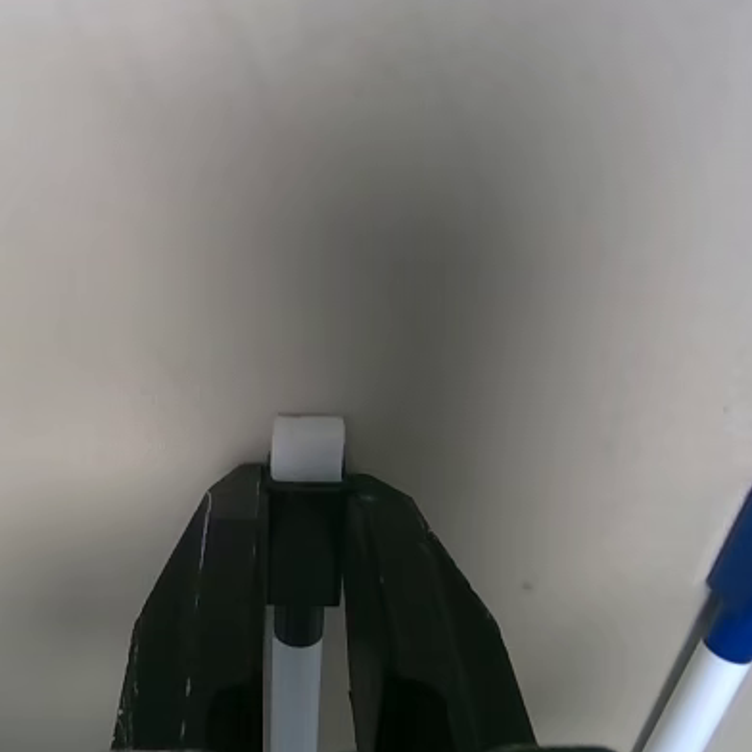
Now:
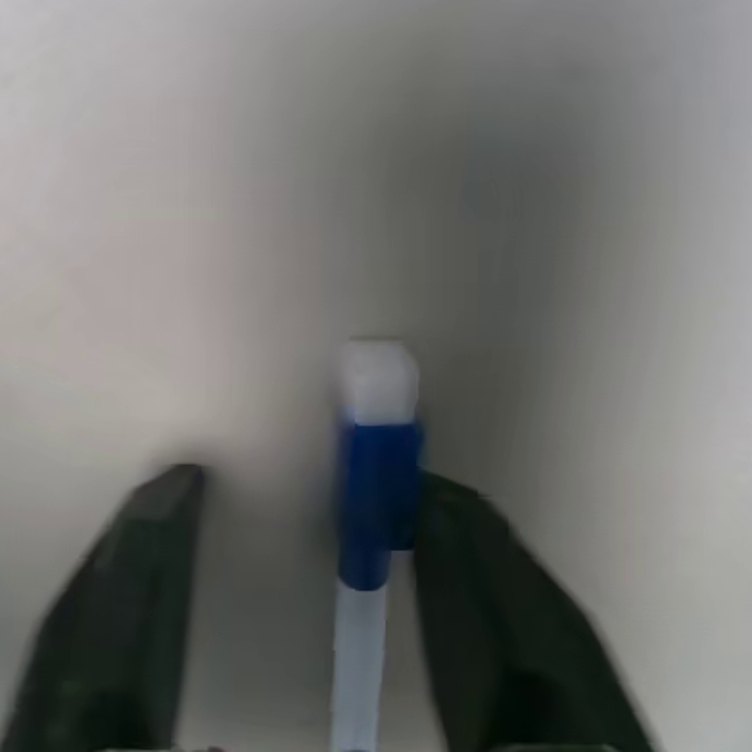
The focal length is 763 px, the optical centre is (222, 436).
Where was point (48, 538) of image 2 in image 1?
hidden
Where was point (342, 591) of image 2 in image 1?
[710, 666]
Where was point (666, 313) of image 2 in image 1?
out of view
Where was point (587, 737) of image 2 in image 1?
on the gripper
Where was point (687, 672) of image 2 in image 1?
out of view
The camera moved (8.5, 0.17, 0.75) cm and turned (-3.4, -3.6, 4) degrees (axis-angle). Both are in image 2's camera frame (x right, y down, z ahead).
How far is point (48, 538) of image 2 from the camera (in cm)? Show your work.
Same point in image 1: hidden, so can't triangulate
Estimated depth ≈ 13.1 cm
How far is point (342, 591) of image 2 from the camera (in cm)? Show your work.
Same point in image 1: (710, 666)
Lens distortion: small
Corrected for the turn = (710, 666) rotated by (3.4, 3.6, -4) degrees = (786, 589)
Parallax in x = 786 - 342 = 444 px
Pixels from centre = 786 - 222 = 564 px
Depth = (focal length * move right - pixels from centre * move ahead) / parallax = (763 * 8.5 - 564 * 0.75) / 444 = (6485.5 - 423) / 444 = 6062.5 / 444 = 13.7 cm
